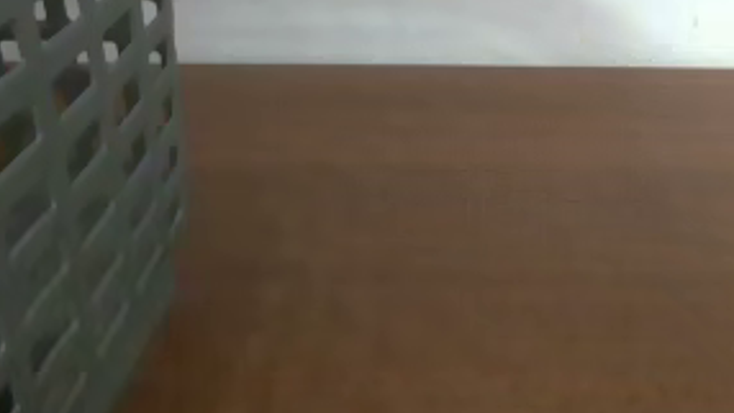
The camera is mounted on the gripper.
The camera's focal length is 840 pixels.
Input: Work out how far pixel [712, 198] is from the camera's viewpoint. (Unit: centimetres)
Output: 44.3cm
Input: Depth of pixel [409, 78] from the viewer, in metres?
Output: 0.605m
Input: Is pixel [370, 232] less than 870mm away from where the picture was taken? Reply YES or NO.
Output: YES
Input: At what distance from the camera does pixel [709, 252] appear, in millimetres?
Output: 402mm
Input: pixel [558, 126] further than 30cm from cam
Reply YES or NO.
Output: YES
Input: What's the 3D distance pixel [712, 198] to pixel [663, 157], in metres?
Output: 0.049m
